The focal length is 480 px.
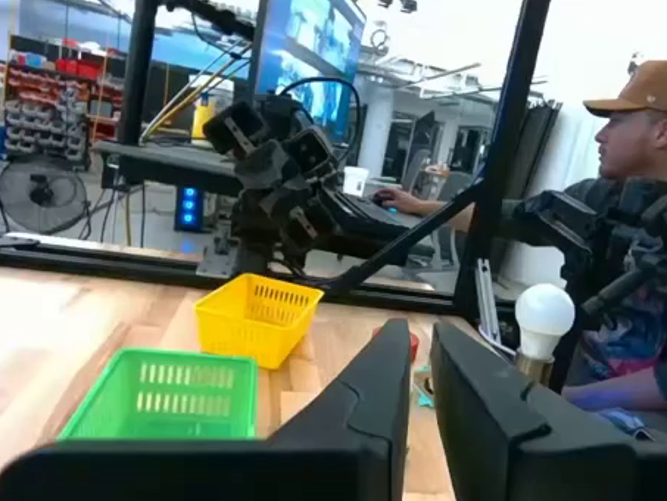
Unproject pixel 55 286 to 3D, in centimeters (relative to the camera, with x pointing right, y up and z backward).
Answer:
(-39.4, -5.2, -71.0)

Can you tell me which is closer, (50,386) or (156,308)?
(50,386)

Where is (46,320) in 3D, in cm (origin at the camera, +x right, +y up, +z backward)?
(-34.6, -8.5, -60.5)

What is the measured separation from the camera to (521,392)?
0.223 feet

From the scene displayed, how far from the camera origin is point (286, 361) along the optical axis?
1.947 ft

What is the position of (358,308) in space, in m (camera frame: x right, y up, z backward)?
(0.044, -0.099, -0.815)

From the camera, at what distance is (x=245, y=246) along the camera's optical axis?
0.755 m

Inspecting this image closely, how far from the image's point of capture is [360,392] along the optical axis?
0.071 metres

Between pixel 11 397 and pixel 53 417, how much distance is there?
49mm

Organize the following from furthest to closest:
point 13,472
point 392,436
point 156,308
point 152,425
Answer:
point 156,308
point 152,425
point 392,436
point 13,472

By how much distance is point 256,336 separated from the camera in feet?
1.776

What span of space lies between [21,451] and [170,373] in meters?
0.117

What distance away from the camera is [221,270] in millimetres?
788

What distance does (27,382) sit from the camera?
1.535 feet

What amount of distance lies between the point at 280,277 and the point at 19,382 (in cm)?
41.3

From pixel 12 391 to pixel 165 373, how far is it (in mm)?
140

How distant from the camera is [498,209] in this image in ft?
2.626

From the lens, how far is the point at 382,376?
7.6 centimetres

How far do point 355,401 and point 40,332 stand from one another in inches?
24.29

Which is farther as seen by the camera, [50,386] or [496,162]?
[496,162]

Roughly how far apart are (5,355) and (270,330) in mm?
268

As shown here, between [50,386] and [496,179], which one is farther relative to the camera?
[496,179]

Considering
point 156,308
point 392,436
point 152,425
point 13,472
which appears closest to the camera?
point 13,472
